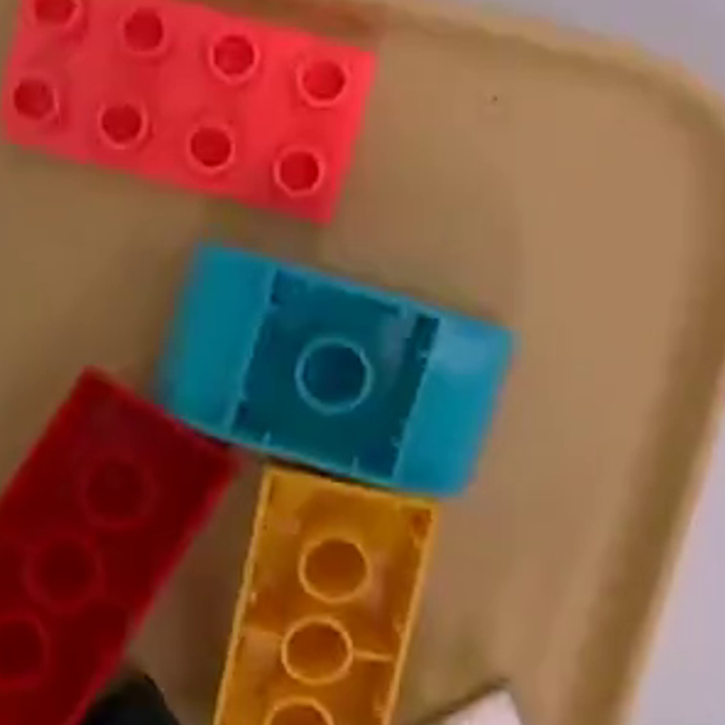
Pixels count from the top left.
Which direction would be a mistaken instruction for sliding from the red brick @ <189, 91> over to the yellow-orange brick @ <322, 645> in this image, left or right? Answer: left
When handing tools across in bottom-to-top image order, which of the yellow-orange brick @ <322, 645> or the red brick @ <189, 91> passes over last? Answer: the red brick
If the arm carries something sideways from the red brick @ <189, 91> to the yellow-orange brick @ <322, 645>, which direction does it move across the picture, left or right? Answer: right
